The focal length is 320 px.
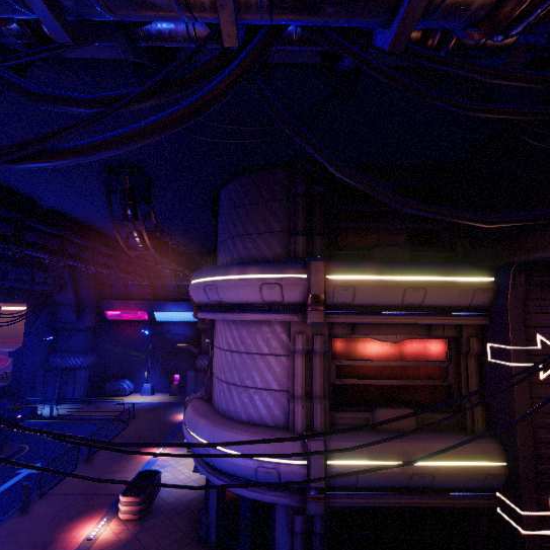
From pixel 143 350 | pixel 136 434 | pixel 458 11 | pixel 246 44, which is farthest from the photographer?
pixel 143 350

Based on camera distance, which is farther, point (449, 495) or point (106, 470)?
point (106, 470)

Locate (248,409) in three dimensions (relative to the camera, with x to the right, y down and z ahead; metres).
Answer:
(-0.78, 4.00, 9.64)

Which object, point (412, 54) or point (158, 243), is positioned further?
point (158, 243)

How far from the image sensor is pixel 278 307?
9075mm

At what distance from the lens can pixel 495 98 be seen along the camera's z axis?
7.13m

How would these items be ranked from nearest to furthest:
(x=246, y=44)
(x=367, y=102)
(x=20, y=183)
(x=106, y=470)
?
(x=246, y=44)
(x=367, y=102)
(x=20, y=183)
(x=106, y=470)

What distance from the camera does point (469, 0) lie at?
267cm

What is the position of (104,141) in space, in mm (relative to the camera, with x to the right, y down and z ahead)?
(-1709, -1343, 3245)

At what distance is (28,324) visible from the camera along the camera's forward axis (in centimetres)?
3086

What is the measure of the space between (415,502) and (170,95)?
10.4m

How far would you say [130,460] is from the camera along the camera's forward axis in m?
17.3

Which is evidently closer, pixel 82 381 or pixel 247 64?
pixel 247 64

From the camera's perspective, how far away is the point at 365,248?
9907mm

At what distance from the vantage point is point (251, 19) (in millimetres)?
3017

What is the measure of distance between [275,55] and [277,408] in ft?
27.8

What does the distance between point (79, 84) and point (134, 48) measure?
3.64m

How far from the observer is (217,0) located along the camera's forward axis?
8.31 ft

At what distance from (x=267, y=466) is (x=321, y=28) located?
349 inches

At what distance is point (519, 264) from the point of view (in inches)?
316

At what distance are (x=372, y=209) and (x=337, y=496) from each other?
26.5 ft

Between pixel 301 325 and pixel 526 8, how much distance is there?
24.9 feet

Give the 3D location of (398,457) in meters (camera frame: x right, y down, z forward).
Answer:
(3.12, 4.60, 8.21)
